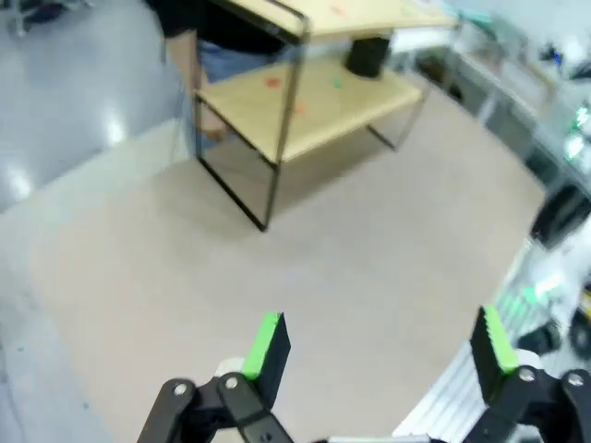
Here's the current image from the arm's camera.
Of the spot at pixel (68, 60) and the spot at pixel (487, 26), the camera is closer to the spot at pixel (487, 26).
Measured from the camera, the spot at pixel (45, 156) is 4.4 ft away.
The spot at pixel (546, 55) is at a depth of 4.4 ft.
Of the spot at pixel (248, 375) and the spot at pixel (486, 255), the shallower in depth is the spot at pixel (248, 375).
